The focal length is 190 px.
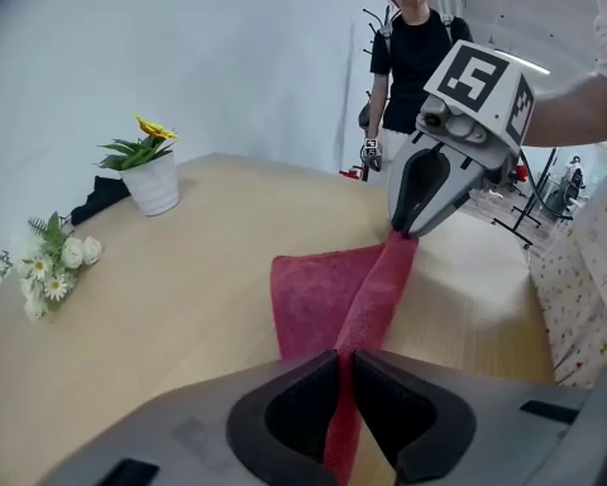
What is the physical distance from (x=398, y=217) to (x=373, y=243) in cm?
5.3

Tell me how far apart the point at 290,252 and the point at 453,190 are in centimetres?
18.5

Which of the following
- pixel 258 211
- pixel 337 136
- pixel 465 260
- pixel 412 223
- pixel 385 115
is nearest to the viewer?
pixel 412 223

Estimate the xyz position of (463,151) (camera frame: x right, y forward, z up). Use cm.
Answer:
(14.3, 13.1, 9.0)

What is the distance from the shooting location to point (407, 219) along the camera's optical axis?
0.191 m

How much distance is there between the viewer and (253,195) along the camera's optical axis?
1.202 feet

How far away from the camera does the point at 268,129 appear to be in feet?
3.001

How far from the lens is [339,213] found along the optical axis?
0.986 ft

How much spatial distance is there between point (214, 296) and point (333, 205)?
0.748 feet

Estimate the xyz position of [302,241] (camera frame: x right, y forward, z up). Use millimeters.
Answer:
(-1, 244, 2)

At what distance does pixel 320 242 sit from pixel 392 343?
0.146 m

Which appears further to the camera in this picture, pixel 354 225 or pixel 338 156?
pixel 338 156

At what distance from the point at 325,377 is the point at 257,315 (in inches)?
3.71

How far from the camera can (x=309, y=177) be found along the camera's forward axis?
0.441 meters

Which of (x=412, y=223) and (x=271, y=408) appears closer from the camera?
(x=271, y=408)

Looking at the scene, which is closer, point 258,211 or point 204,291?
point 204,291

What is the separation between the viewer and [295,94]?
0.926 meters

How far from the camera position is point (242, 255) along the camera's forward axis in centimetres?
22.8

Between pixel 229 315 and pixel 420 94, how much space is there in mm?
1017

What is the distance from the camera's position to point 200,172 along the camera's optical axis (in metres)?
0.524

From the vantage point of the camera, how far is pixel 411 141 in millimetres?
180

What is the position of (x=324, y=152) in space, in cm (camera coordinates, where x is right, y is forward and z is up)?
(13.6, 134.1, 66.7)

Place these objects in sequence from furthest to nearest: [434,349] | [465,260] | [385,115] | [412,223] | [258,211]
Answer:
[385,115], [258,211], [465,260], [412,223], [434,349]
